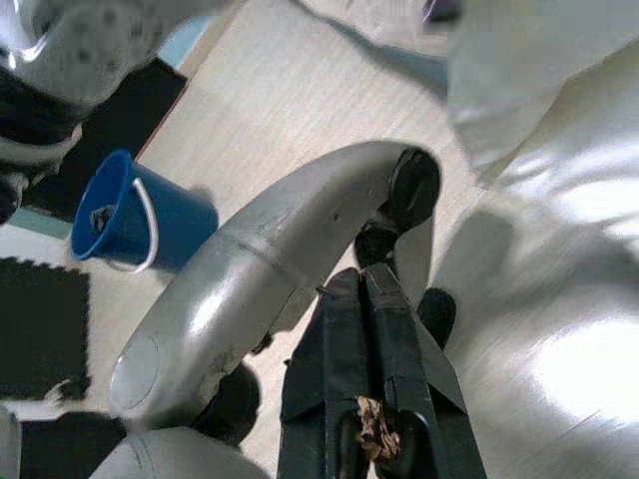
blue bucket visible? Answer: Yep
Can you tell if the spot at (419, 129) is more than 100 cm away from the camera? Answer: Nope
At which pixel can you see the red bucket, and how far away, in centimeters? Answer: No red bucket in view, so I can't say.
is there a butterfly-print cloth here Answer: Nope
